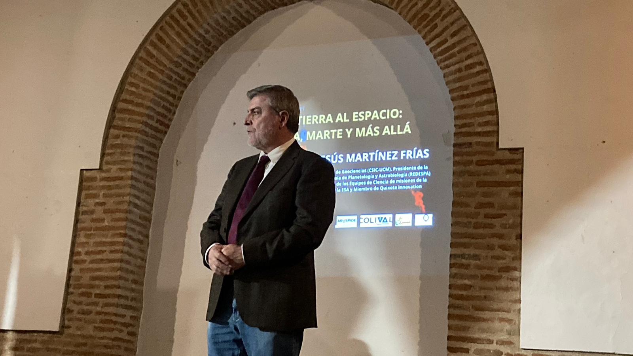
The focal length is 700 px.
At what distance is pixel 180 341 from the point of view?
4406mm

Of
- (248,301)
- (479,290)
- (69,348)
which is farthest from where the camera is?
(69,348)

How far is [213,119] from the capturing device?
4.76 m

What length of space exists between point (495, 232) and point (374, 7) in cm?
177

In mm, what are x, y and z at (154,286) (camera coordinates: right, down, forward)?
(-1052, 706, 4566)

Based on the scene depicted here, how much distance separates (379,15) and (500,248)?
178cm

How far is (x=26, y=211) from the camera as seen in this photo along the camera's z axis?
15.0 ft

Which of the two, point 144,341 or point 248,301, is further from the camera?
point 144,341

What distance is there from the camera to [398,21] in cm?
450

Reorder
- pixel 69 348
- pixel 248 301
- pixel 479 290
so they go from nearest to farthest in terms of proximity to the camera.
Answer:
pixel 248 301 → pixel 479 290 → pixel 69 348

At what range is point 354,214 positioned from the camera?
4.20 m

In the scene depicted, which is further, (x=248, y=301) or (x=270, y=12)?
(x=270, y=12)

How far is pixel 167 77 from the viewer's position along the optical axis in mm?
4711

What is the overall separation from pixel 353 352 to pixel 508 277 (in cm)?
100

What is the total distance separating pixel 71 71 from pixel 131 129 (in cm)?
66

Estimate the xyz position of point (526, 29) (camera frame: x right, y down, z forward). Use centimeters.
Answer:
(117, -83, 393)

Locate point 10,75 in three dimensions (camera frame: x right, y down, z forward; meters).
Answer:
(-2.13, -0.71, 4.89)

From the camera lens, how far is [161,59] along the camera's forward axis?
4.69 meters

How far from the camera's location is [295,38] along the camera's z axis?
471 centimetres

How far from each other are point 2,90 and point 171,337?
2085 mm

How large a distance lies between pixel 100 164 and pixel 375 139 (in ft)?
5.82

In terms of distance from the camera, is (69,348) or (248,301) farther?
(69,348)

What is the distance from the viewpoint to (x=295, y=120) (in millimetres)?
2773
